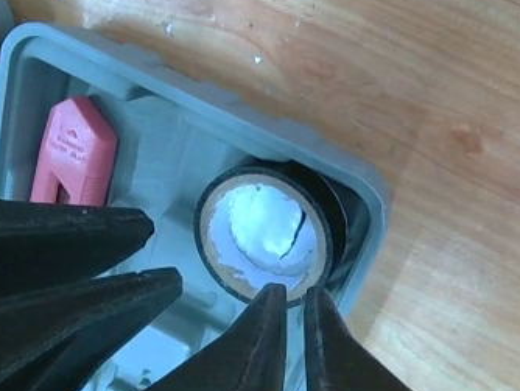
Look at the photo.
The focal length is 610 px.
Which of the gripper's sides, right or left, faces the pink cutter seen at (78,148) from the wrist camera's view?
Left
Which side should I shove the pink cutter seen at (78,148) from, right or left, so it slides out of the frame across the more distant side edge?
Left
